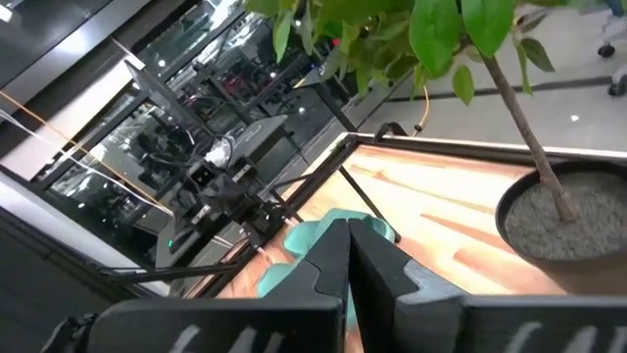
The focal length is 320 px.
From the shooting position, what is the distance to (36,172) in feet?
10.811

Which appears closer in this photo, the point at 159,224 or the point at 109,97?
the point at 109,97

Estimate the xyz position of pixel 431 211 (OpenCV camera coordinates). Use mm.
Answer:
(195, 58, 551)

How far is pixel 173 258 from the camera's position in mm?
1181

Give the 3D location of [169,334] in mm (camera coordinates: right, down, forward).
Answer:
(-17, 18, 35)

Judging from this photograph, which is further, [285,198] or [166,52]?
[166,52]

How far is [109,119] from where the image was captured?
3.469m

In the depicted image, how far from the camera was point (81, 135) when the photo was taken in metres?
3.398

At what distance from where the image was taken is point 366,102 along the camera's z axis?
399.4 centimetres

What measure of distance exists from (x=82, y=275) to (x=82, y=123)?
338.7 centimetres

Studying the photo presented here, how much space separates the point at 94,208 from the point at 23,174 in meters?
0.721

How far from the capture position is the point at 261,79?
4.120 meters

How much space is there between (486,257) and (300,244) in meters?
0.317

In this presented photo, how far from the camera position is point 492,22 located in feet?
0.487

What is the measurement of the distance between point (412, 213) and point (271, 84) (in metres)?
3.905

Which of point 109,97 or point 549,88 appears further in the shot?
point 109,97

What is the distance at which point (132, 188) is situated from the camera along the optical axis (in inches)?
145.22

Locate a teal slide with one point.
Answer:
[312, 235]
